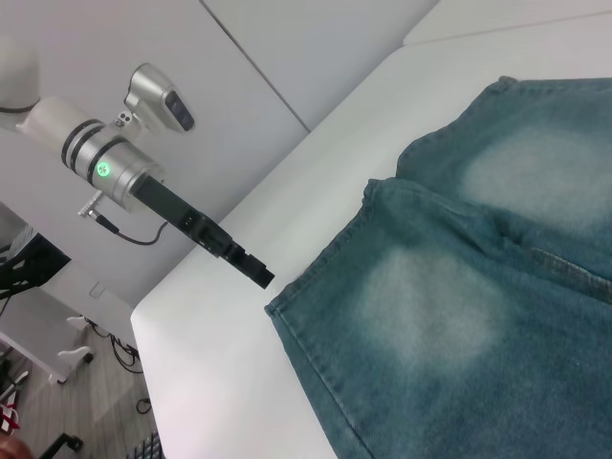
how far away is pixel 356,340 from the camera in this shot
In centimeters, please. Approximately 45.6 centimeters.
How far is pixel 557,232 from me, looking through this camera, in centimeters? Roughly 38.9 centimeters.
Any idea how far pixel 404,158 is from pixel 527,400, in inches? Looks like 12.4 inches.
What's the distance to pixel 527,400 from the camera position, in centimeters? It's 31.6 centimeters away.
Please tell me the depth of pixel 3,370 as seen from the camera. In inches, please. Approximately 178.7 inches.
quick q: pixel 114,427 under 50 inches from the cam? no
